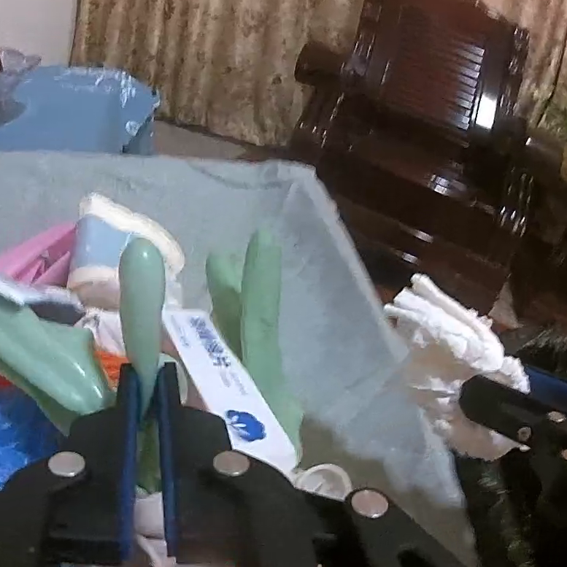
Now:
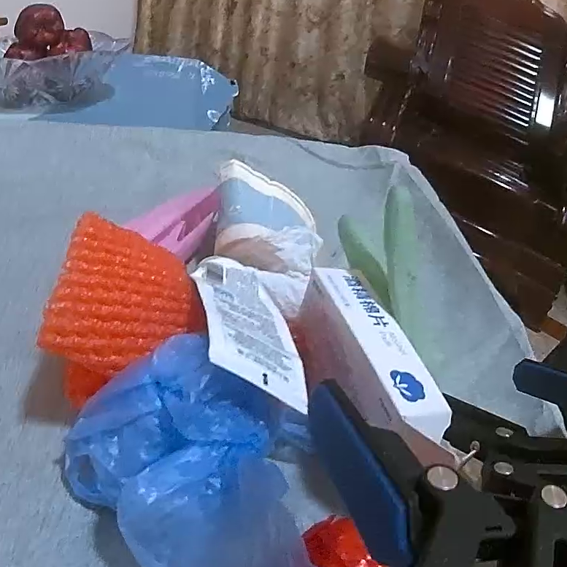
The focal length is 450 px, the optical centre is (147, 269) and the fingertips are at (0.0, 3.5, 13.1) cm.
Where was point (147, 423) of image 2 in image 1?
out of view
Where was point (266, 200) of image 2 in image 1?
[122, 236]
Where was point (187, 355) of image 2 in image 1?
out of view
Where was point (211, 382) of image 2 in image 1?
out of view
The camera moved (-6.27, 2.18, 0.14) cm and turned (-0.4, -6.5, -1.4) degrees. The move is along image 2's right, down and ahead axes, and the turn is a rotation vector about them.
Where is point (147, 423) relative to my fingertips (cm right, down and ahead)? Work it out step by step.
Match in image 1: out of view, so can't triangulate
Estimated depth ≈ 15.3 cm
Right of the camera ≈ 0.0 cm
Down from the camera ≈ 5.5 cm
From the fingertips = (right, down, depth) - fingertips = (0.0, 5.5, 15.3) - (0.0, 3.5, 13.1) = (0.0, 2.0, 2.2) cm
Between the fingers? no
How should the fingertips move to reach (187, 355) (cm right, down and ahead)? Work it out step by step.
Match in image 1: out of view, so can't triangulate
Estimated depth ≈ 15.7 cm
Right of the camera = (x - centre x) × depth / focal length = (187 - 147) × 15.7 / 450 = 1.4 cm
Down from the camera = (y - centre y) × depth / focal length = (355 - 269) × 15.7 / 450 = 3.0 cm
From the fingertips = (right, down, depth) - fingertips = (1.4, 3.0, 15.7) - (0.0, 3.5, 13.1) = (1.4, -0.5, 2.6) cm
Between the fingers? no
